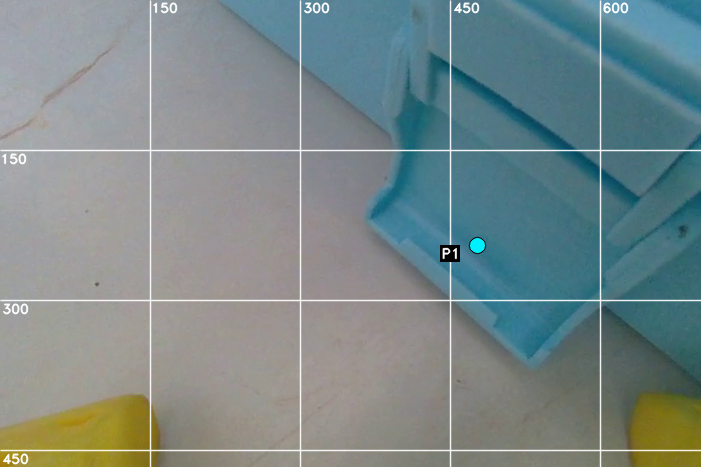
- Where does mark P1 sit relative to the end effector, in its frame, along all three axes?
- 17 millimetres right, then 30 millimetres up, then 17 millimetres forward.
